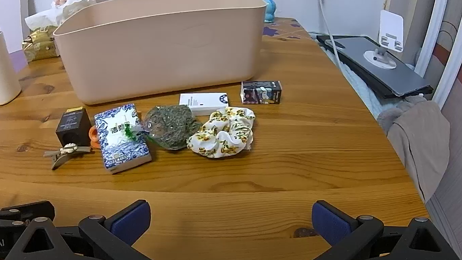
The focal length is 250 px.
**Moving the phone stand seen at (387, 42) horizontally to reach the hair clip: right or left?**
Left

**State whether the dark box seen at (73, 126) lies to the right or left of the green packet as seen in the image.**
Left

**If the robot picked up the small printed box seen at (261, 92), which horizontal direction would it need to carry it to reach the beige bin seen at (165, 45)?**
Left

